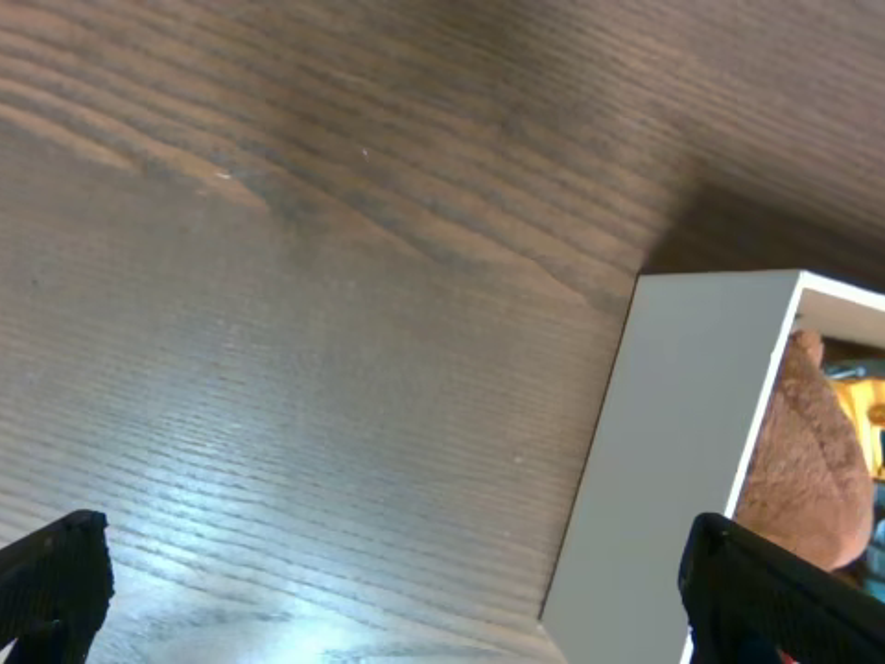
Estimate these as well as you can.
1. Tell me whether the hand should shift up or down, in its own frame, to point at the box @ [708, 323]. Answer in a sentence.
In the gripper frame, pointing straight at the box @ [708, 323] requires the gripper to move down.
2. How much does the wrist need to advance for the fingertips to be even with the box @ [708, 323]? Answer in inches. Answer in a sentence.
The box @ [708, 323] lies ahead of the gripper tips, along the gripper axis, by 5.8 inches.
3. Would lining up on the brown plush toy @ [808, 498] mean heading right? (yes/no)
Yes.
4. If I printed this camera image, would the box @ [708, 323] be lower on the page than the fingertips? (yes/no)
No.
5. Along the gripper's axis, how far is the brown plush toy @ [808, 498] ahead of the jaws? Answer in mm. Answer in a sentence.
Along the gripper's pointing direction, the brown plush toy @ [808, 498] lies ahead of the fingertips by 102 millimetres.
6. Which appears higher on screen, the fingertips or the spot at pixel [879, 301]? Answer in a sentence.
In the camera image, the spot at pixel [879, 301] appears higher than the fingertips.
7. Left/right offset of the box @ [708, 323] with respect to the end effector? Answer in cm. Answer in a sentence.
The side-to-side move that centers the gripper on the box @ [708, 323] is 12.9 centimetres right.
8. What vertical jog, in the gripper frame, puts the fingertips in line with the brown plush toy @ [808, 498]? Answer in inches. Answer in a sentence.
The gripper's vertical error to the brown plush toy @ [808, 498], expressed in its own frame, is 3.2 inches down.
